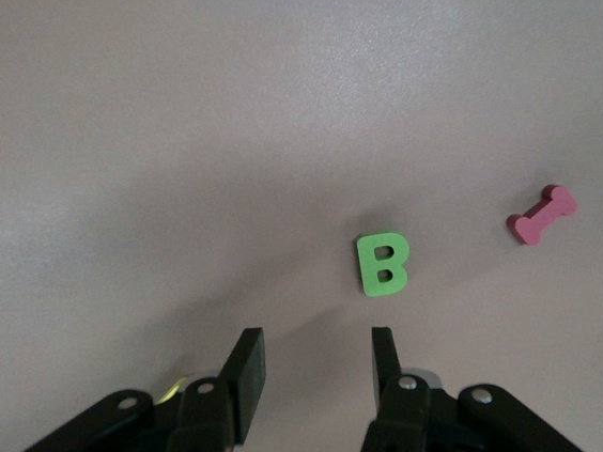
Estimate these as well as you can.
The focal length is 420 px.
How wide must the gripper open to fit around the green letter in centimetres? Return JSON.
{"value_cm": 2.2}

